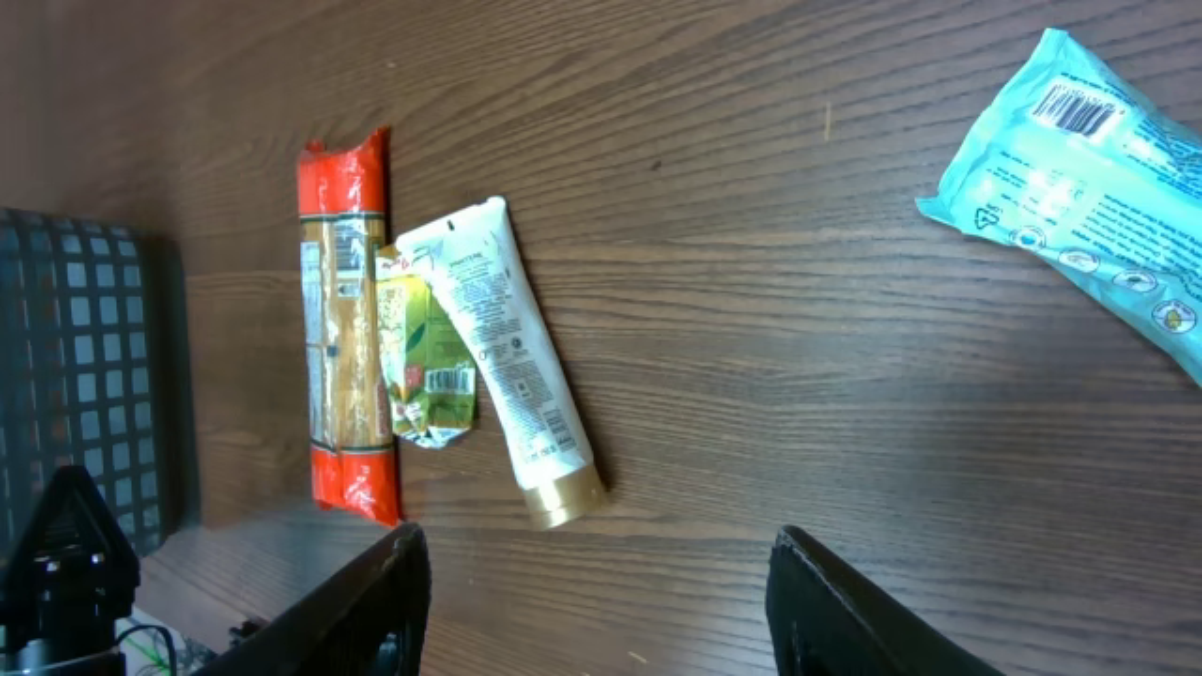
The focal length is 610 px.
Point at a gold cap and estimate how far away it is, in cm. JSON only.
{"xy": [566, 498], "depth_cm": 34.8}
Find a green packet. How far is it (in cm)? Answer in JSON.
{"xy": [427, 365], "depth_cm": 41.3}
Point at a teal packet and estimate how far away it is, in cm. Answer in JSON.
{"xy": [1071, 184], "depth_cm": 23.1}
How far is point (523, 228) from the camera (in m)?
0.407
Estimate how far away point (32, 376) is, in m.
0.535
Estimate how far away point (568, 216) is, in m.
0.387
